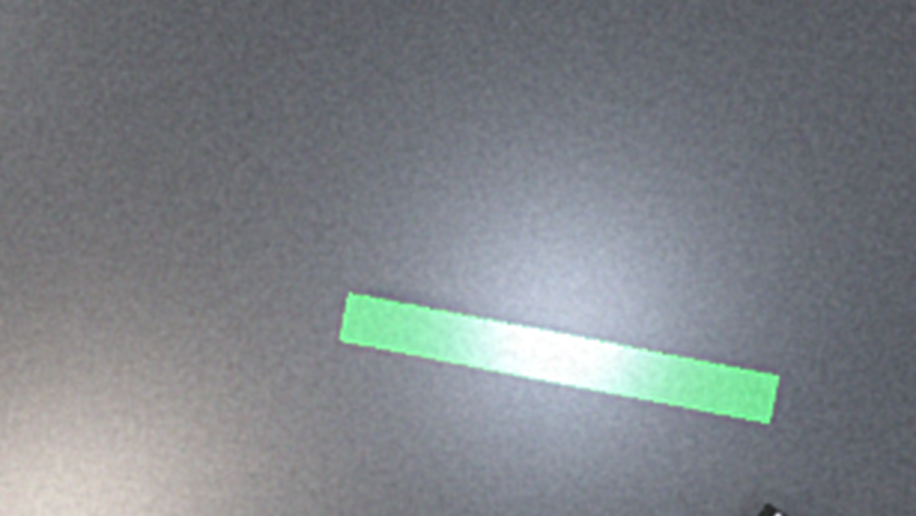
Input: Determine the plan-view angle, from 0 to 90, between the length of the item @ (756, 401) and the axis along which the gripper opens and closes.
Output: 11°.
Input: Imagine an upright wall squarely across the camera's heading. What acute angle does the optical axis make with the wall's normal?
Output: 82°.
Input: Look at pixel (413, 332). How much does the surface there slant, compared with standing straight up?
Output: 90°.
